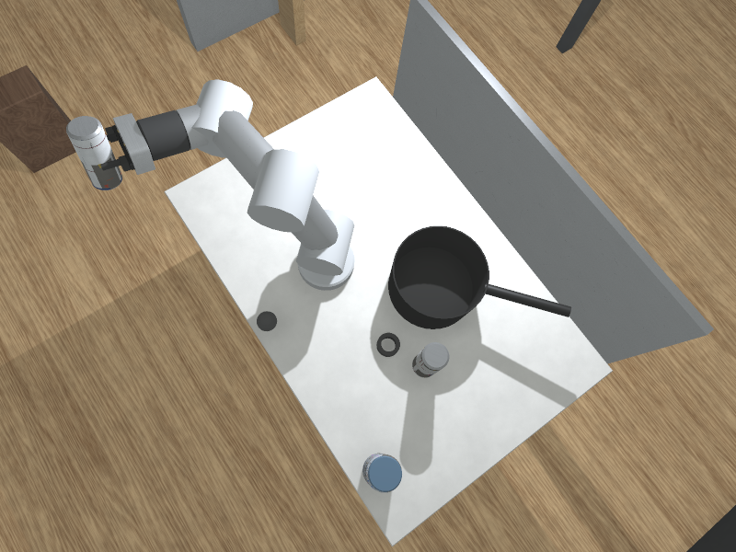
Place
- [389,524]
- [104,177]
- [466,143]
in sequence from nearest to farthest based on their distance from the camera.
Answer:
[104,177], [389,524], [466,143]

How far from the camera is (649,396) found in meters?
1.97

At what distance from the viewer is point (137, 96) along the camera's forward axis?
221.3 cm

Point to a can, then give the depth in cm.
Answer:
(431, 360), 99.8 cm

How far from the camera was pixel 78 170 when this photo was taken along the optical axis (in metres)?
2.09

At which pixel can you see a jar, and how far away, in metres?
[382, 472], 0.929 metres

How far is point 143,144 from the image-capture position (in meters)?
0.89

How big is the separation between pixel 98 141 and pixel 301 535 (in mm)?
1421

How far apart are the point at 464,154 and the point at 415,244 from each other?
0.34 m

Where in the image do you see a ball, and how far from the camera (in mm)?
(267, 321), 1092 mm

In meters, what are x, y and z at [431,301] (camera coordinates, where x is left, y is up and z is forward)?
(-0.140, -0.056, 1.170)

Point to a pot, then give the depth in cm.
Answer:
(447, 280), 118.7 cm

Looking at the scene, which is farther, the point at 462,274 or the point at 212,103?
the point at 462,274

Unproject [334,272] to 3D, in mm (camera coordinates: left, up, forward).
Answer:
(68, 6, 1058)

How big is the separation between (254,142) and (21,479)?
1565 millimetres

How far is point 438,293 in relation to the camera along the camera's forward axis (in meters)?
1.18

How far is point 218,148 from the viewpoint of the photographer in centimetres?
97.8

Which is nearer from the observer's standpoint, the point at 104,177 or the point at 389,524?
the point at 104,177

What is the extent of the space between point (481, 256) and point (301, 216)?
434 mm

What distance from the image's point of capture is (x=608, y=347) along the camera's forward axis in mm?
1272

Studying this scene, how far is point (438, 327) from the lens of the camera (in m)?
1.13
